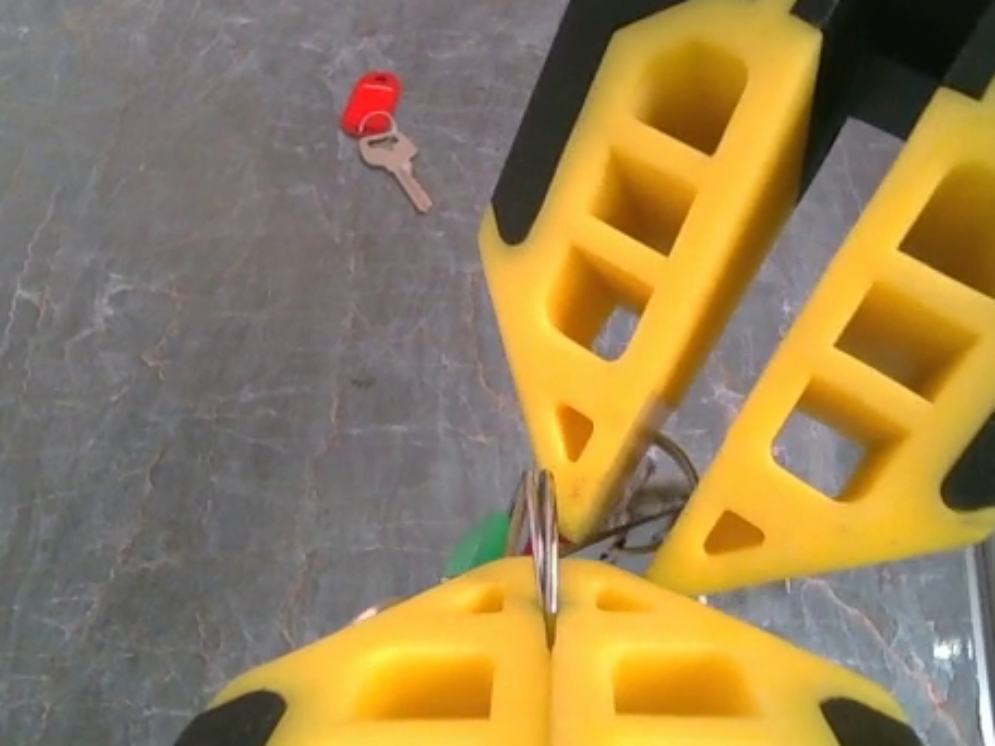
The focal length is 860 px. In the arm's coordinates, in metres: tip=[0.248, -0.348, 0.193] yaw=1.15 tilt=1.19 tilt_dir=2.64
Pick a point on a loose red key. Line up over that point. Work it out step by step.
Loose red key: at (376, 121)
Going straight down, the gripper lands at: (550, 600)
Error right in the image ≈ -0.054 m
Error up in the image ≈ 0.295 m
Image right, in the arm's axes = (cos(yaw), sin(yaw)) = (cos(1.15), sin(1.15)) = (0.408, 0.913)
Image up, in the arm's axes = (-sin(yaw), cos(yaw)) = (-0.913, 0.408)
Move = error right × image right + error up × image up = -0.054 × (0.408, 0.913) + 0.295 × (-0.913, 0.408) = (-0.291, 0.071) m
New position = tip + move = (0.248, -0.348) + (-0.291, 0.071) = (-0.043, -0.277) m
Length of the move = √((-0.291)² + 0.071²) = 0.300 m
Lined up before moving (within 0.02 m)? 0.300 ≥ 0.02, so no
